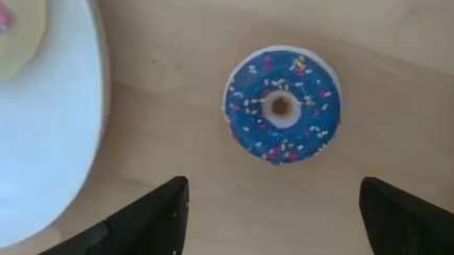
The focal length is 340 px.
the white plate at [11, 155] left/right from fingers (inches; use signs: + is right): -5.3
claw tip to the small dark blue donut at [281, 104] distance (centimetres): 4.5
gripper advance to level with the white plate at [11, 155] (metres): 0.063
